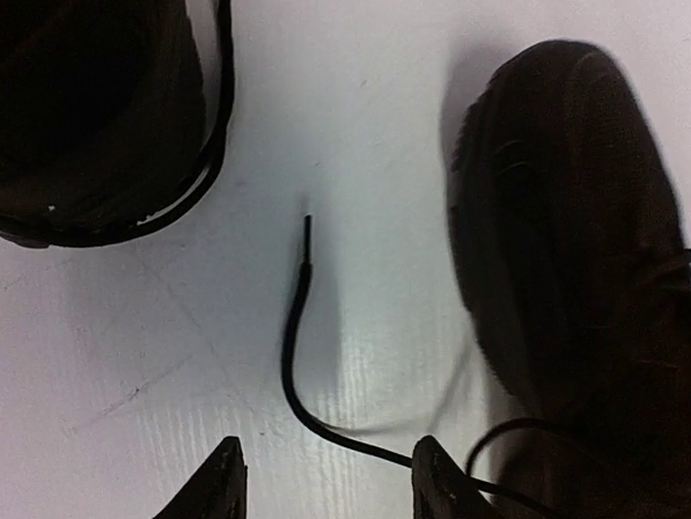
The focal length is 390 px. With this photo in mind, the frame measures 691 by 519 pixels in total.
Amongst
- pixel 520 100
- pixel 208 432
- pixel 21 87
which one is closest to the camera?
pixel 21 87

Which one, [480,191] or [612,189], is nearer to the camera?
[612,189]

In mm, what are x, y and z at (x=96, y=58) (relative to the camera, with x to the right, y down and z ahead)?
(-53, -43, 65)

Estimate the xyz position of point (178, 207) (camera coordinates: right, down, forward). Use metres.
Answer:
(-0.062, -0.019, 0.137)

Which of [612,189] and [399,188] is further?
[399,188]

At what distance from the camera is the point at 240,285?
14.4 centimetres

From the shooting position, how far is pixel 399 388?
158 millimetres

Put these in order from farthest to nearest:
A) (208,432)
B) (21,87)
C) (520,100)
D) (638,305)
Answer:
(208,432) > (520,100) > (638,305) > (21,87)

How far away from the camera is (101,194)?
9.0 centimetres

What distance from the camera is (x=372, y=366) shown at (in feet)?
0.51

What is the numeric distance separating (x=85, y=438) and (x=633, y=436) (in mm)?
210

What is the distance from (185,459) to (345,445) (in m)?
0.07

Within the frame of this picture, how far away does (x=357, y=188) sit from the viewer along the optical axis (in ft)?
0.50

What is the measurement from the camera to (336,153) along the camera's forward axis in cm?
14.9

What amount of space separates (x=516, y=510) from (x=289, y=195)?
0.18m

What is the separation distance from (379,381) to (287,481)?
60 mm

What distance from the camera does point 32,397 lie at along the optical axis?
127 millimetres

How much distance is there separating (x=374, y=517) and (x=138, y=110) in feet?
0.62

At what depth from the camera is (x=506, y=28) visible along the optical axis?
16.2 cm

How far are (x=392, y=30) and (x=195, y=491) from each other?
17.7 cm

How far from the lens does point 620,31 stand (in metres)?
0.18

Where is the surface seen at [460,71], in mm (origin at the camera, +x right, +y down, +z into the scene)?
(52, -84, 158)

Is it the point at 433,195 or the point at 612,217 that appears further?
the point at 433,195
